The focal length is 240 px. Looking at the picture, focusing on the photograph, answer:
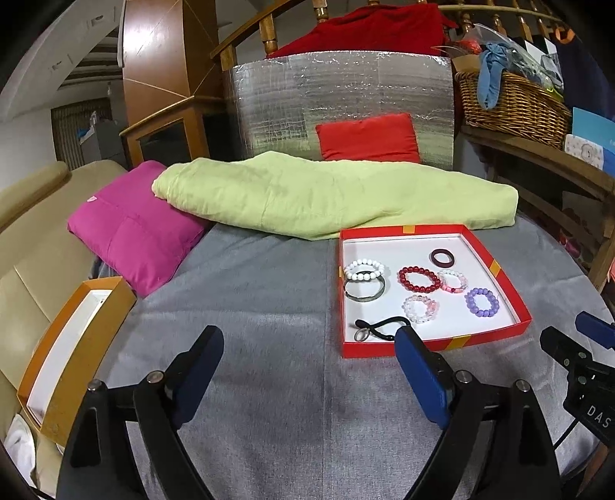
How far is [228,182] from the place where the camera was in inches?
18.40

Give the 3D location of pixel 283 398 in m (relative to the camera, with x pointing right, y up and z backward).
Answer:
(-0.025, -0.144, -0.224)

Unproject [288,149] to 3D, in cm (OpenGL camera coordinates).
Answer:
(-8.5, 52.5, -98.4)

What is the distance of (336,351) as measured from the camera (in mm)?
269

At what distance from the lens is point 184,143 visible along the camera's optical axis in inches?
30.90

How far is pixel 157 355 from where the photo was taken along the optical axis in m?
0.279

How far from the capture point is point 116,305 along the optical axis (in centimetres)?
34.1

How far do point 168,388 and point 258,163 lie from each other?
722 mm

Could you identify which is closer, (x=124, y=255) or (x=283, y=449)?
(x=283, y=449)

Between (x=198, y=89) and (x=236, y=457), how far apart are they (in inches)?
44.55

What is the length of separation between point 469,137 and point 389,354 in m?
1.060

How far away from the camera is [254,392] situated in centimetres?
23.2

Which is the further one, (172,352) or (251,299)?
(251,299)

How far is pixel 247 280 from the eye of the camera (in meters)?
0.404

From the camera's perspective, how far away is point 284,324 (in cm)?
31.6

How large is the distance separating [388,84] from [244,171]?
2.480 ft

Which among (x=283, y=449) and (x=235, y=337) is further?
(x=235, y=337)
